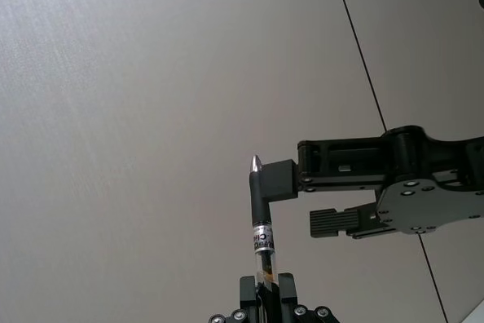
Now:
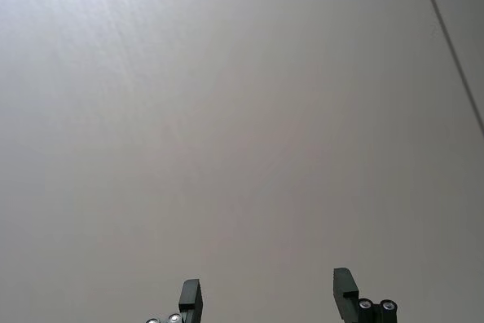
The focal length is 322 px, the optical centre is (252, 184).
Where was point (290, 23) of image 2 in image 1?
[201, 0]
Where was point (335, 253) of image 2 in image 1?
[243, 232]
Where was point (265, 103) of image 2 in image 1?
[172, 80]
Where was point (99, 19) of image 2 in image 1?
out of view
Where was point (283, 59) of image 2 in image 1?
[192, 36]
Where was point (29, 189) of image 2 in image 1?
out of view
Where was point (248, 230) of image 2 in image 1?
[153, 210]
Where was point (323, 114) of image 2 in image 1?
[233, 95]
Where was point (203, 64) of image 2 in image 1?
[104, 34]
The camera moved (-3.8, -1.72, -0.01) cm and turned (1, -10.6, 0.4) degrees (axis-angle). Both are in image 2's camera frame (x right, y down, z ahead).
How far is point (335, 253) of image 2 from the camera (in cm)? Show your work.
In image 1: (243, 232)
Lens distortion: small
Without the rotation = (243, 232) rotated by (-1, 10.6, -0.4) degrees = (303, 238)
Shift in x = 303 − 335 = -32 px
Pixels from centre = 303 − 252 = 51 px
Depth = (focal length × move right − pixels from centre × move ahead) / shift = (322 × (-3.8) − 51 × (-0.01)) / (-32) = (-1223.6 − (-0.51)) / (-32) = -1223.09 / (-32) = 38.2 cm
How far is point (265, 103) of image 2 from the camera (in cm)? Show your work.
In image 1: (172, 80)
Lens distortion: small
Without the rotation = (172, 80) rotated by (-1, 10.6, -0.4) degrees = (233, 89)
Shift in x = 233 − 265 = -32 px
Pixels from centre = 233 − 252 = -19 px
Depth = (focal length × move right − pixels from centre × move ahead) / shift = (322 × (-3.8) − (-19) × (-0.01)) / (-32) = (-1223.6 − 0.19) / (-32) = -1223.79 / (-32) = 38.2 cm
